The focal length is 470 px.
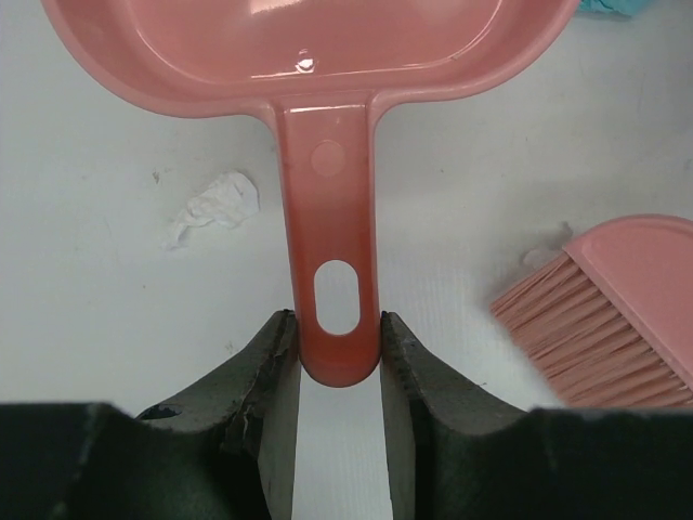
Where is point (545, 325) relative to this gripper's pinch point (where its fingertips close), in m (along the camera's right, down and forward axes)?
(0.110, 0.016, 0.107)

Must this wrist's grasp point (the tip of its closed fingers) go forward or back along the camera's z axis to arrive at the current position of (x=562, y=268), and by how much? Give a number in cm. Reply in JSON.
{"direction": "forward", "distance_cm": 8.6}

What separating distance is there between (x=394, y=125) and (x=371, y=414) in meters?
0.194

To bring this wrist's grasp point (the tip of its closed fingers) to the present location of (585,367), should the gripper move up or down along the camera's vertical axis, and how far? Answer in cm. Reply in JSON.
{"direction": "down", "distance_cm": 3.6}

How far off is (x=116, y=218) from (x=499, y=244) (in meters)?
0.289

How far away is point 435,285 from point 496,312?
4.2 centimetres

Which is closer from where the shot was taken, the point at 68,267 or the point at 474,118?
the point at 474,118

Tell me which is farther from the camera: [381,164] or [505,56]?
[381,164]

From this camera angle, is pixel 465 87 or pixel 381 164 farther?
pixel 381 164

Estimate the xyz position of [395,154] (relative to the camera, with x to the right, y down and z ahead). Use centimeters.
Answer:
(3.3, -7.1, 31.8)

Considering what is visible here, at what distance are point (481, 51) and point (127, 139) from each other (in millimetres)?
325

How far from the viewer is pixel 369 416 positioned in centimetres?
30.9

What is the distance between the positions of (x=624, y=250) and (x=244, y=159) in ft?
0.826

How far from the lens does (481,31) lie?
0.129m

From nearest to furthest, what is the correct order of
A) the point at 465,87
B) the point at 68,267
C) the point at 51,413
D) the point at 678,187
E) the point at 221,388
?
the point at 51,413, the point at 221,388, the point at 465,87, the point at 678,187, the point at 68,267

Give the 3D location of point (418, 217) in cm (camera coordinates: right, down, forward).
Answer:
(4.7, -2.8, 31.1)

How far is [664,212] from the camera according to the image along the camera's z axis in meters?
0.275

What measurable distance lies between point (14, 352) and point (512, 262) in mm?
399

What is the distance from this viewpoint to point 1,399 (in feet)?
1.270

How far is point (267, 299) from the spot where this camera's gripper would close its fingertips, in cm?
19.2

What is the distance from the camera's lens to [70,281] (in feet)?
1.237

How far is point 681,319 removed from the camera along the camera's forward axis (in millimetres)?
200

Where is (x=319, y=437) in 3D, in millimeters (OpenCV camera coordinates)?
(-18, 119, 316)

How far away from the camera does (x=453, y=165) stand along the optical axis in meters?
0.308

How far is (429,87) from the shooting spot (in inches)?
4.82

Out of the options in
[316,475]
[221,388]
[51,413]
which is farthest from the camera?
[316,475]

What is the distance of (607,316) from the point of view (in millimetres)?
221
